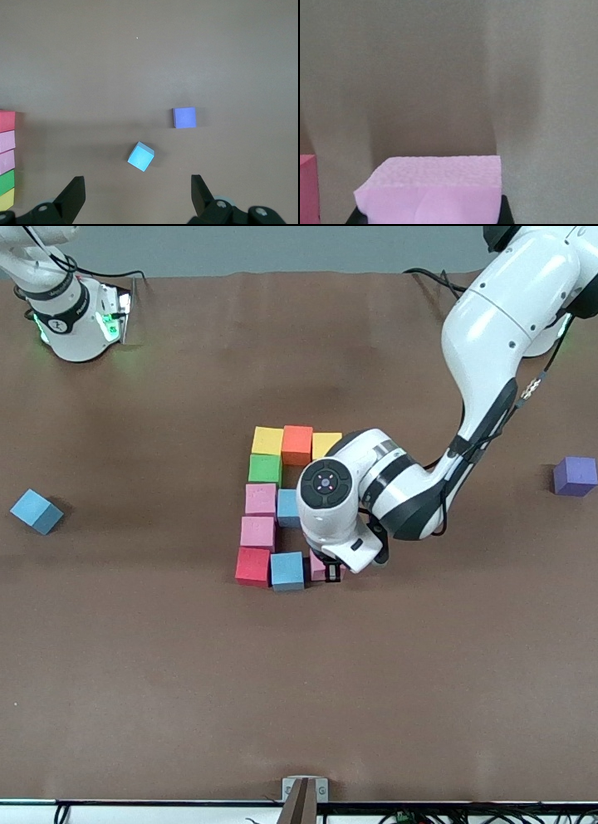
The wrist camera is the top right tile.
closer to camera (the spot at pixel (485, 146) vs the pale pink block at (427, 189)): The pale pink block at (427, 189)
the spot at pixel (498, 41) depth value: 7.3 inches
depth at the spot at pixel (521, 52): 7.3 inches
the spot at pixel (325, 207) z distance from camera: 8.1 inches
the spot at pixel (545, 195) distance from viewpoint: 7.7 inches
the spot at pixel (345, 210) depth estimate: 8.0 inches
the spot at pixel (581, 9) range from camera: 7.1 inches
